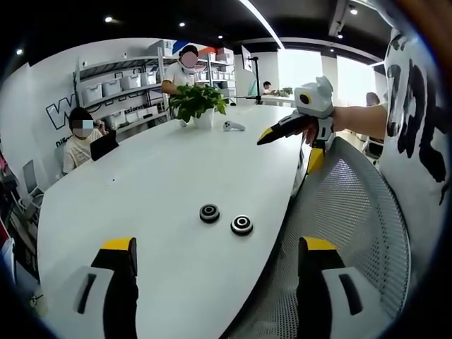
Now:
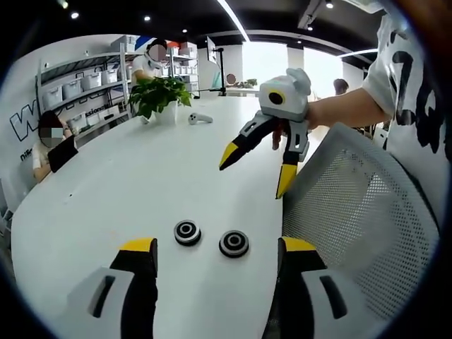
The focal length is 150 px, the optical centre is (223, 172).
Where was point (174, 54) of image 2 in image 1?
[211, 60]
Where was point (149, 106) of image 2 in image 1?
[188, 111]
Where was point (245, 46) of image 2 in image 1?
[280, 53]
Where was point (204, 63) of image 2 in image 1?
[240, 70]
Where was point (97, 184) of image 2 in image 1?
[138, 173]
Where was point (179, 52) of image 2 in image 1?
[216, 58]
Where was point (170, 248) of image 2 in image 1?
[194, 223]
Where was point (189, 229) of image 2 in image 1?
[211, 210]
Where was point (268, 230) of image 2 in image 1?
[272, 220]
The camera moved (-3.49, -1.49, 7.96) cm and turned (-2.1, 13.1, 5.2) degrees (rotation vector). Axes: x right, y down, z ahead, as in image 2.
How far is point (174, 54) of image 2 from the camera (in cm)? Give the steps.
Same point in image 1: (211, 60)
Lens distortion: too large to triangulate
Depth ≈ 264.5 cm
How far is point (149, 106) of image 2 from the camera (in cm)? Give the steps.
Same point in image 1: (188, 111)
Lens distortion: too large to triangulate
Depth ≈ 68.3 cm
